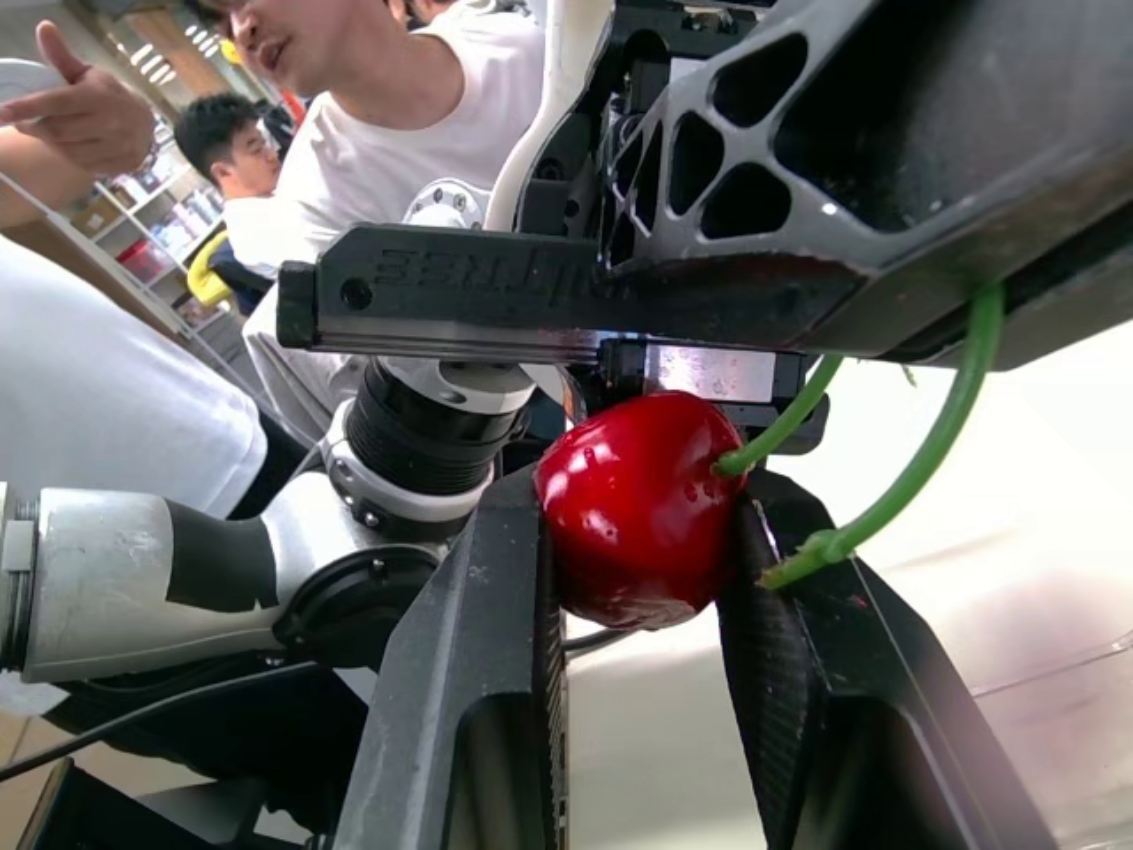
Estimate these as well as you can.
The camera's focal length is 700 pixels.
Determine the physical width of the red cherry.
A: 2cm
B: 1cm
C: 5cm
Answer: A: 2cm
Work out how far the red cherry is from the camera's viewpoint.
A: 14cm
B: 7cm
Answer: B: 7cm
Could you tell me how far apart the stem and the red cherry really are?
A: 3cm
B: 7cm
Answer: A: 3cm
